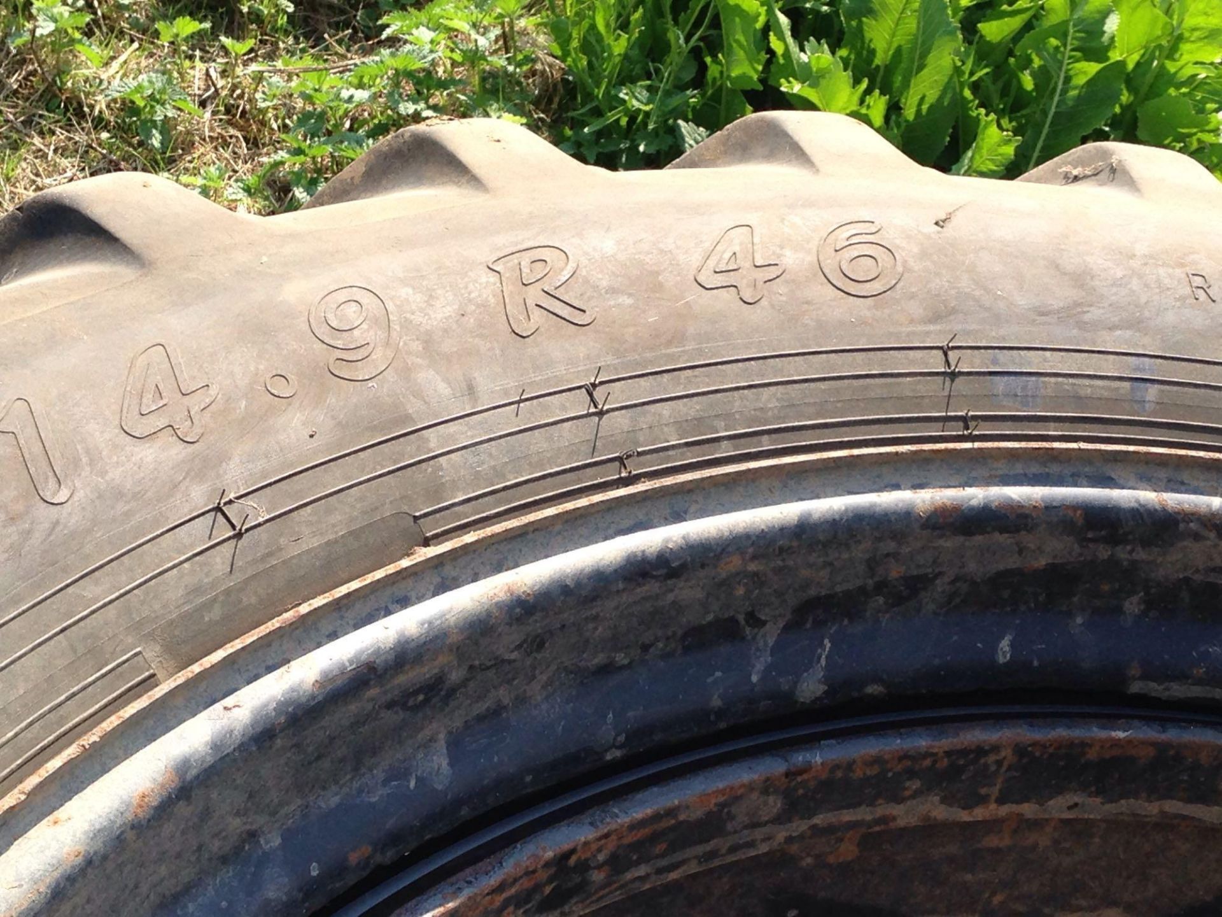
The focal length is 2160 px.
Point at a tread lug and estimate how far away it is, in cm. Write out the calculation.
Position in the image: (450, 162)
Edges: (310, 199), (587, 167)
Size in pixels = sqrt((587 - 310)**2 + (199 - 167)**2) = 279 px
True size ~ 15.4 cm
Depth = focal length * true size / size in pixels = 2160 * 15.4 / 279 = 119.2 cm
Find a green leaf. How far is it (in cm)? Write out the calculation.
Position in the image: (1070, 107)
Edges: (1024, 156), (1116, 60)
Size in pixels = sqrt((1116 - 1024)**2 + (156 - 60)**2) = 133 px
True size ~ 10.0 cm
Depth = focal length * true size / size in pixels = 2160 * 10.0 / 133 = 162.4 cm
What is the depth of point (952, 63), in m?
1.594
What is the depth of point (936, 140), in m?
1.622
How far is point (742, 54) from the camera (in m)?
1.608
